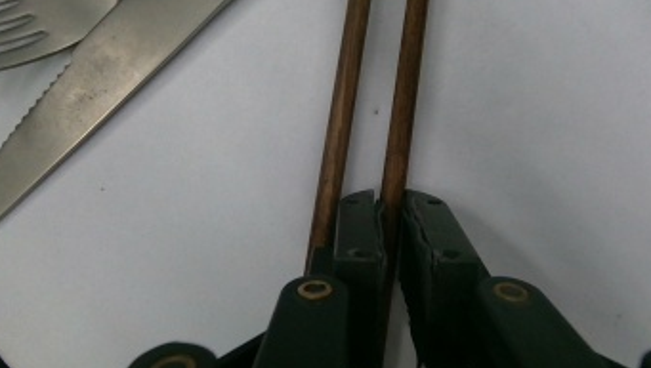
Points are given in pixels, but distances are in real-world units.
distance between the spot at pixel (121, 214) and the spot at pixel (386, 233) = 7.3 centimeters
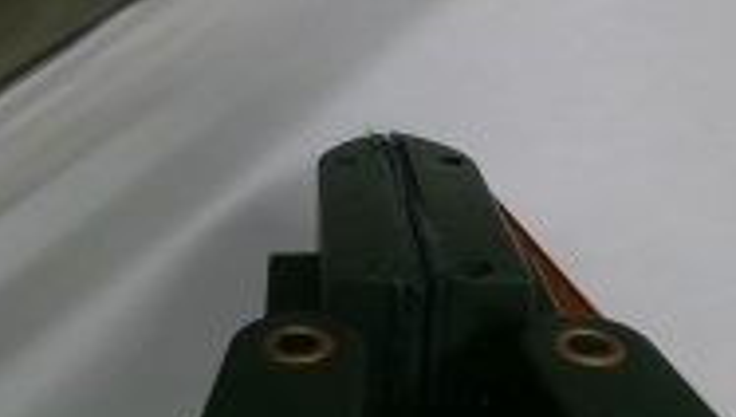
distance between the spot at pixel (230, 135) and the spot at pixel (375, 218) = 4.4 centimeters
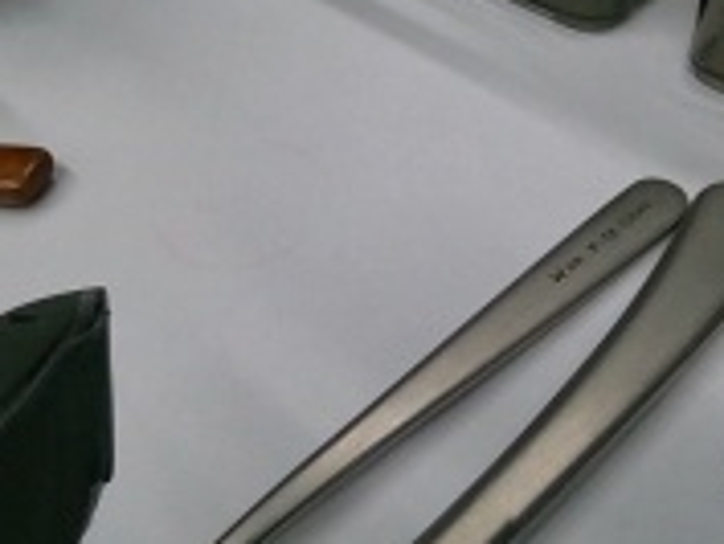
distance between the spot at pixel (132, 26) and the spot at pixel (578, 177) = 12.9 centimeters
